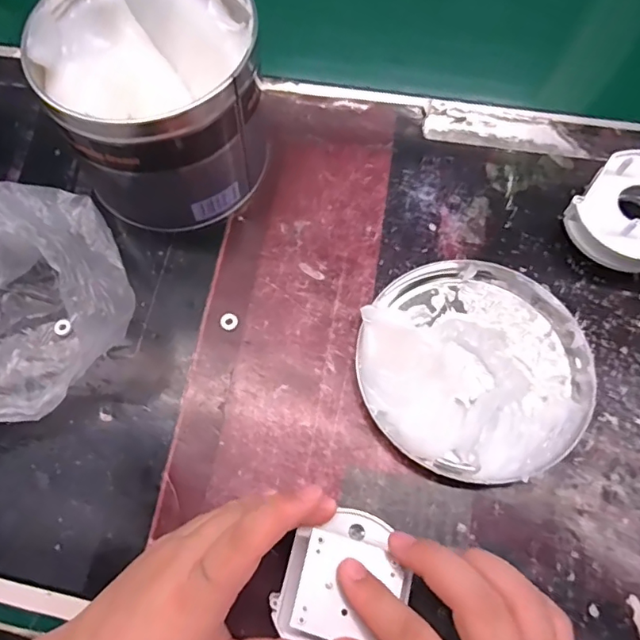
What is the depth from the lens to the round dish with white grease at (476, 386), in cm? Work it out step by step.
Edge pixels: (355, 373), (596, 373)
Real size parallel to the image plane ≈ 13.6 cm
Size in pixels = 596 - 355 = 241 px
Focal length ≈ 510 px
Distance from the camera = focal length · real size / size in pixels = 510 · 13.6 / 241 = 28.8 cm
